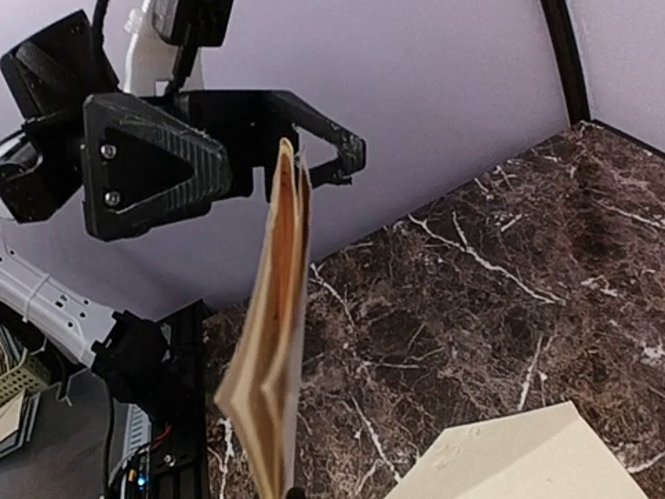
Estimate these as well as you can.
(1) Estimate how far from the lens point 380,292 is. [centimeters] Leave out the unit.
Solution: 59
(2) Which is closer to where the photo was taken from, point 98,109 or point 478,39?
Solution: point 98,109
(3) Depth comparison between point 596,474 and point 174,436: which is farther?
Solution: point 174,436
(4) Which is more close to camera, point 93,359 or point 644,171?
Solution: point 93,359
